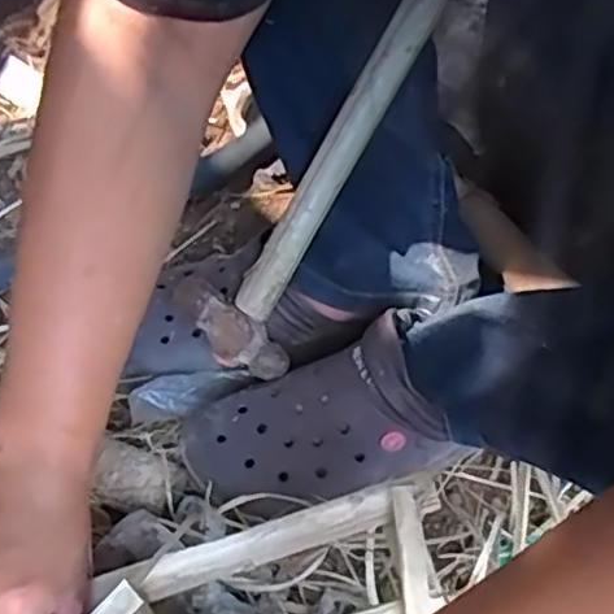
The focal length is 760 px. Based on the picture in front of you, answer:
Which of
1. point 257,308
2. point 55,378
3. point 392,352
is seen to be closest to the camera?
point 55,378

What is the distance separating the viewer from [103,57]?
0.329m

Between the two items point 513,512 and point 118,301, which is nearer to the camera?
point 118,301

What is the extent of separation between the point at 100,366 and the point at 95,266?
5.2cm

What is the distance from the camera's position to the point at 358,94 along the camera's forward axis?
493 mm

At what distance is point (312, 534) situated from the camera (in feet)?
1.344

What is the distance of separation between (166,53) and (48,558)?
0.230 meters

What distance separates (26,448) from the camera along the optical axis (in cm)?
35.7

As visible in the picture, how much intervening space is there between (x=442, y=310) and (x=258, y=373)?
0.138 metres

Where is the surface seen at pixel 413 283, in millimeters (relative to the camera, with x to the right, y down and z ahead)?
(73, -16, 537)

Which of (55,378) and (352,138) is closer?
(55,378)

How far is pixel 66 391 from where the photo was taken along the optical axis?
0.357m

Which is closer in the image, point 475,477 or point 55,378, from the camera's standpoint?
point 55,378

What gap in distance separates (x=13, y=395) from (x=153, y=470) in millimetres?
163

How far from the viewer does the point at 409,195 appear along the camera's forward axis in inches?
20.89

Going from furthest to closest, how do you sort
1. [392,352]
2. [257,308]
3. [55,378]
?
1. [257,308]
2. [392,352]
3. [55,378]

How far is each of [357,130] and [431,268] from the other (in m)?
0.110

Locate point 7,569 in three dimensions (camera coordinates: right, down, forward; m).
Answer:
(-0.132, 0.116, 0.320)

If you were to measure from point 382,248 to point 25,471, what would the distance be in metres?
0.285

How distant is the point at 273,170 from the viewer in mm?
721

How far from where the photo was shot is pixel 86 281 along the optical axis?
1.128 feet

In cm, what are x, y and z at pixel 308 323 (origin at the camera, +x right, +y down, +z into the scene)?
(0.1, 1.3, 55.2)

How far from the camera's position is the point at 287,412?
1.647ft
